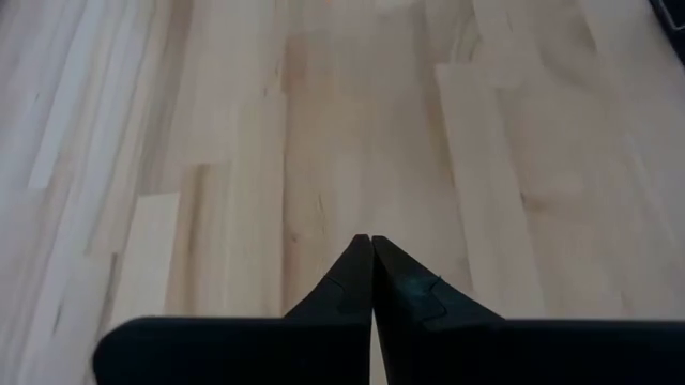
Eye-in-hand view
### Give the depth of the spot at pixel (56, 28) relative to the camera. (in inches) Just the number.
16.0

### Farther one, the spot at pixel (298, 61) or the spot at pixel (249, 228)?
spot at pixel (298, 61)

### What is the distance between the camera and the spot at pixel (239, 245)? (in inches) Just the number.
10.9

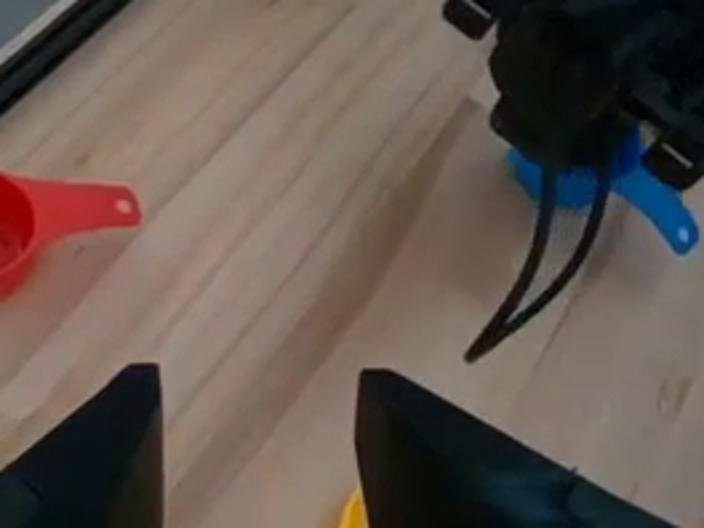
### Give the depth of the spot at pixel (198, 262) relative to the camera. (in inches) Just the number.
21.7

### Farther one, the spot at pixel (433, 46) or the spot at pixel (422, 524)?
spot at pixel (433, 46)

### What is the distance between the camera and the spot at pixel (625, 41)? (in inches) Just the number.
16.3

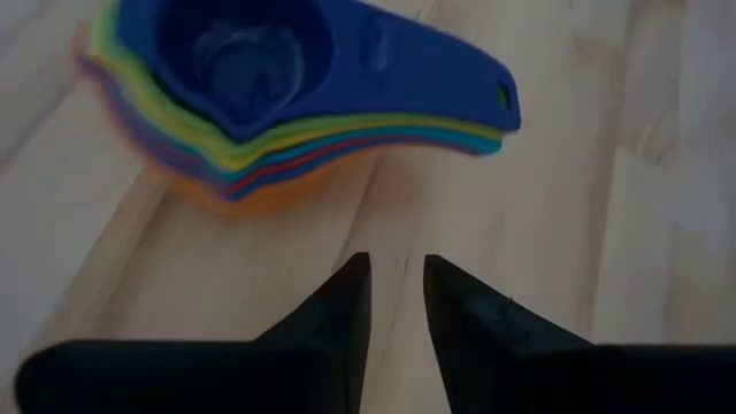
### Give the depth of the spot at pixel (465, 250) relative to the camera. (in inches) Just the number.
7.4

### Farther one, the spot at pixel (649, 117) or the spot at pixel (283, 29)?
spot at pixel (649, 117)

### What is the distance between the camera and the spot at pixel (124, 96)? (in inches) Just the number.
3.9

